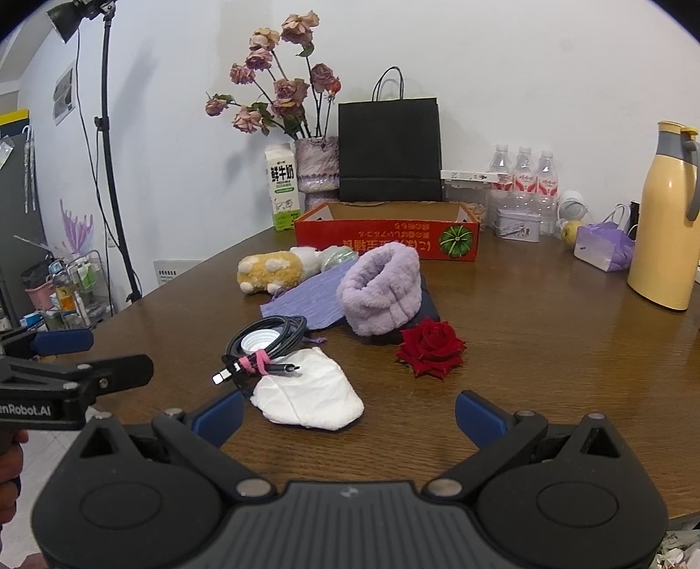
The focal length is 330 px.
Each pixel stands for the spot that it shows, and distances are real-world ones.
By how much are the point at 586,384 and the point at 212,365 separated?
0.368 meters

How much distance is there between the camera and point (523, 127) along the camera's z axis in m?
0.644

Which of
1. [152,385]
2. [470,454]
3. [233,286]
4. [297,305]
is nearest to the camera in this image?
[470,454]

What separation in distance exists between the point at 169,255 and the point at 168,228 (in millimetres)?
125

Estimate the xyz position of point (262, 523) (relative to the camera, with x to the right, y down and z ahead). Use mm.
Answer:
(-15, 35, 45)

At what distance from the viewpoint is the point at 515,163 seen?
27.43 inches

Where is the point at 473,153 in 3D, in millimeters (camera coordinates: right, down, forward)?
(319, -420, 728)

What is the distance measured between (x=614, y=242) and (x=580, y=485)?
0.659 m

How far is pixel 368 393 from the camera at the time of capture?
264 millimetres

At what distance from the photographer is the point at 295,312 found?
38.4 cm

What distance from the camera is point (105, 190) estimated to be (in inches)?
48.16

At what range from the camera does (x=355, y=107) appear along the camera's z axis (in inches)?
26.67

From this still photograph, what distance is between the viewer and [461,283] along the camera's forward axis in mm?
457

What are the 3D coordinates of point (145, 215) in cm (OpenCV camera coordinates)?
(-92.1, -45.0, 120.3)

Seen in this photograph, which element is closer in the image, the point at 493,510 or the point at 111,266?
the point at 493,510

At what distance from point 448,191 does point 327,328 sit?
529 mm

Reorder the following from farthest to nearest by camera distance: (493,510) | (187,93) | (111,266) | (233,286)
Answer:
1. (111,266)
2. (187,93)
3. (233,286)
4. (493,510)

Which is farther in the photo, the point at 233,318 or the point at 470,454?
the point at 233,318

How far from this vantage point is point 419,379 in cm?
27.6

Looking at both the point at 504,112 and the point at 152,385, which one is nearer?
the point at 152,385

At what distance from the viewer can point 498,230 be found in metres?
0.678

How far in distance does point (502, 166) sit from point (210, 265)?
2.389 feet
